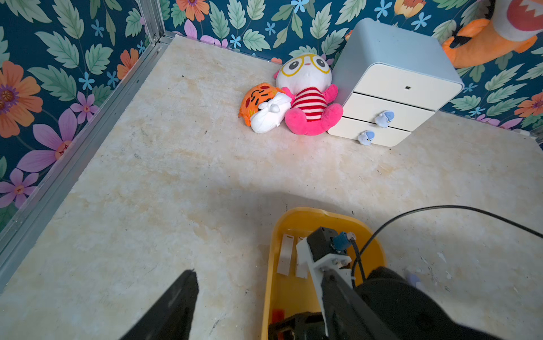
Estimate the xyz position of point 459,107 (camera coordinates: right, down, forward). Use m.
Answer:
(0.592, -0.178, 0.572)

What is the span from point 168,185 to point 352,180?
35.6 centimetres

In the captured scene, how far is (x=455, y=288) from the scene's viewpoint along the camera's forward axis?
32.7 centimetres

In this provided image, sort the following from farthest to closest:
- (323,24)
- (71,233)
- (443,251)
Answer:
(323,24)
(443,251)
(71,233)

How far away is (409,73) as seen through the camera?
1.020ft

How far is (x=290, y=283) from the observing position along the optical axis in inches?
11.26

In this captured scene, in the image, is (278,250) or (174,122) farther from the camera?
(174,122)

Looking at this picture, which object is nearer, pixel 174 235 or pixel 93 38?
pixel 174 235

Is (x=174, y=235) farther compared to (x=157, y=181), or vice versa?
(x=157, y=181)

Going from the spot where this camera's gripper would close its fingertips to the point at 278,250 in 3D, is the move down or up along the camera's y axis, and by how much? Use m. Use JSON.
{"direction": "down", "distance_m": 0.070}

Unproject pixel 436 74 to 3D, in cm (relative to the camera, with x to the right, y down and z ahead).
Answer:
(28.6, -14.9, 31.5)

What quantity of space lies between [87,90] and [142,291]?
15.46 inches

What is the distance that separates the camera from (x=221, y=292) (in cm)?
26.9

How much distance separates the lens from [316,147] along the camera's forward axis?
16.48 inches

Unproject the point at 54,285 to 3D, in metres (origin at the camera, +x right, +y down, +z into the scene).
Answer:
(-0.273, 0.140, 0.246)

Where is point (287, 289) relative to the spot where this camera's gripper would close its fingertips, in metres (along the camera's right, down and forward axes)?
(0.034, 0.115, 0.186)

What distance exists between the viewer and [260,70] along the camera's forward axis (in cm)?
51.4

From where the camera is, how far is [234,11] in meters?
0.48

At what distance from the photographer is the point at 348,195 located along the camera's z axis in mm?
376

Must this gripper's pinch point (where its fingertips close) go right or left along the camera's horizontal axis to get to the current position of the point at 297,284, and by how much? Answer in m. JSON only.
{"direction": "right", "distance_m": 0.051}

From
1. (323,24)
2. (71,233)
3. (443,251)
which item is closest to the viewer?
(71,233)

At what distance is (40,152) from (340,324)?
504 mm

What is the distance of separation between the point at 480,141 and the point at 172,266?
2.681ft

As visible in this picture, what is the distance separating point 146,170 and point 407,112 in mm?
500

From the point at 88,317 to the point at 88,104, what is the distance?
37.7 cm

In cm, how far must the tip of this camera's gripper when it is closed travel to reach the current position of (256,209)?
23.9

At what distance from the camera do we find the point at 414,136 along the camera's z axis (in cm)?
49.1
